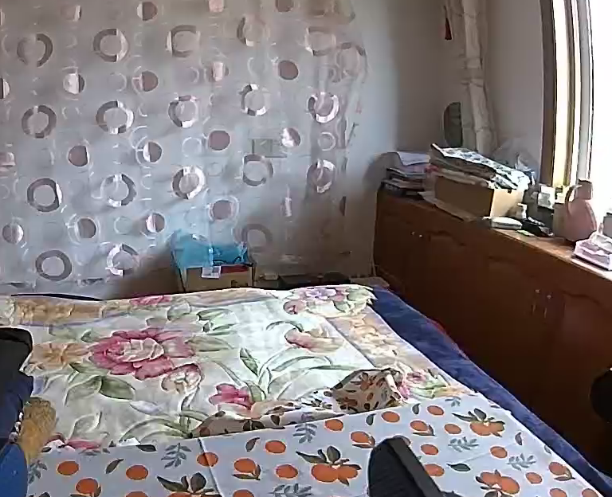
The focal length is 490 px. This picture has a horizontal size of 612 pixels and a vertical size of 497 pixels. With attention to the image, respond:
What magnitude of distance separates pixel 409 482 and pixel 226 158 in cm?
199.8

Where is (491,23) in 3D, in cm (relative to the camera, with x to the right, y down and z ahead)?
(88.2, -102.7, 197.8)

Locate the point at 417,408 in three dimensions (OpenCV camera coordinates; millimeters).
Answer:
(125, 166, 503)

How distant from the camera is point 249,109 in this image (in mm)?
2000

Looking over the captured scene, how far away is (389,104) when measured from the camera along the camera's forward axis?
88.77 inches

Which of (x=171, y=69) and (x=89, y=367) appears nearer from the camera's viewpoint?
(x=89, y=367)

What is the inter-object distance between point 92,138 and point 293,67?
883mm

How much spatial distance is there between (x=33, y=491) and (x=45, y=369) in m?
0.732

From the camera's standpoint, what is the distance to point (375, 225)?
235.7cm

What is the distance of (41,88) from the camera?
1.639 meters

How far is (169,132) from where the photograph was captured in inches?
74.59

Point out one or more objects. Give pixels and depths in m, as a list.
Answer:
- low wooden cabinet (528, 293): 1.544 m
- small crumpled patterned cloth (369, 393): 0.974 m

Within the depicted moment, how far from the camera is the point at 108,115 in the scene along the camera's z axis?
5.832 ft

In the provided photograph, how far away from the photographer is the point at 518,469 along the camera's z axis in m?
0.410

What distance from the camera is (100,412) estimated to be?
2.725 feet

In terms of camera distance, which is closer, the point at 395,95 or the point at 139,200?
the point at 139,200

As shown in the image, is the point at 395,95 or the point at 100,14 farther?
the point at 395,95

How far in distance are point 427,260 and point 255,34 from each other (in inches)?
45.82
